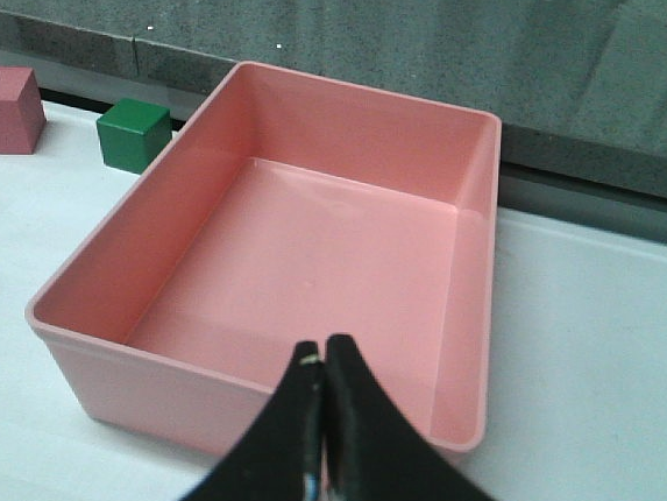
[request] Is the surface at (85, 482) less than 700 millimeters from the camera?
[reply] Yes.
[request] Tell me how far into the scene the bin at (243, 392) sits, measured from the camera.
[reply] 284 millimeters.
[request] Work out how far the surface at (360, 87) is from the bin at (243, 392).
[reply] 314 millimeters.
